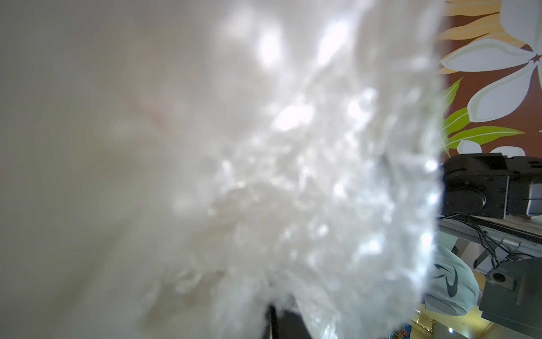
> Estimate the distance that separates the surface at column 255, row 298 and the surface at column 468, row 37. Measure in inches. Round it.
~23 in
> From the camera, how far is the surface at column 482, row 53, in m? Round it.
The surface at column 482, row 53 sits about 0.38 m away.
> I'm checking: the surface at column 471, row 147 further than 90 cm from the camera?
No.
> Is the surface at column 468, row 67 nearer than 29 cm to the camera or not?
No.
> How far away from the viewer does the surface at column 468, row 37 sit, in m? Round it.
Somewhere near 0.38 m.
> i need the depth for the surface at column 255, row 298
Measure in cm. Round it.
That's 7 cm.
